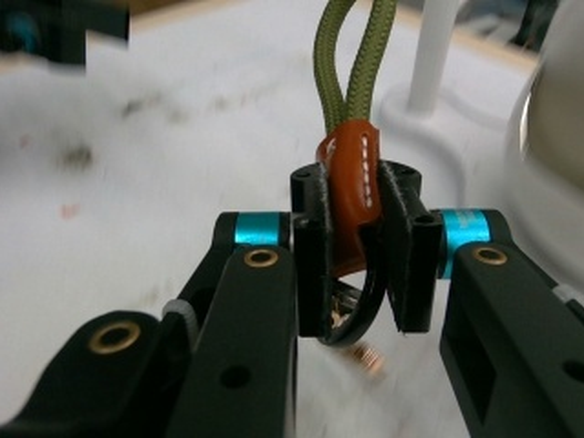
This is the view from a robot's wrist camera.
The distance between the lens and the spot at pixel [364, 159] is 11.2 centimetres.
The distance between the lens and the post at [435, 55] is 25.1 centimetres.
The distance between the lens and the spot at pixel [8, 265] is 22.1 centimetres.
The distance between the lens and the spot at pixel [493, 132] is 25.6 centimetres.
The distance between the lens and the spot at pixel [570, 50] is 15.5 centimetres.
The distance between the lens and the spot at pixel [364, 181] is 10.9 centimetres.
